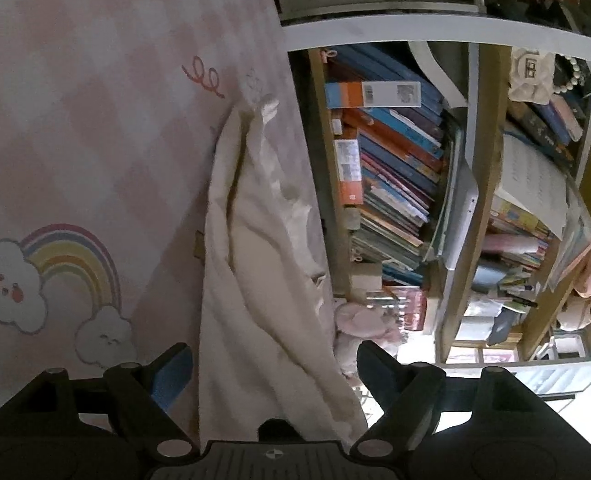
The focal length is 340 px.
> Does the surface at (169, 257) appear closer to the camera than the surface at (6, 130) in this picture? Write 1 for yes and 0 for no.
0
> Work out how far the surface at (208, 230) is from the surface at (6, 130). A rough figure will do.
6 in
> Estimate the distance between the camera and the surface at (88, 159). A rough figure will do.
5 in
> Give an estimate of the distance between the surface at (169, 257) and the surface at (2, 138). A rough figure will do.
5 in
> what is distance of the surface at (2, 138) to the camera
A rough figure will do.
3 in
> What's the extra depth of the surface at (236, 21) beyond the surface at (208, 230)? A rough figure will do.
2 in
